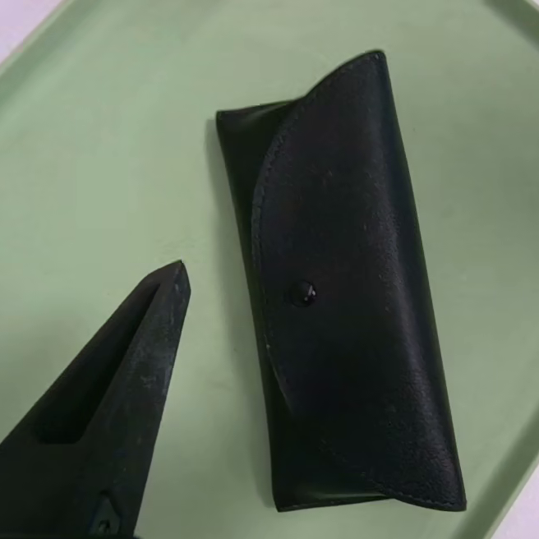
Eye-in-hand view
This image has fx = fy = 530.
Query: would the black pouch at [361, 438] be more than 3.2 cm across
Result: yes
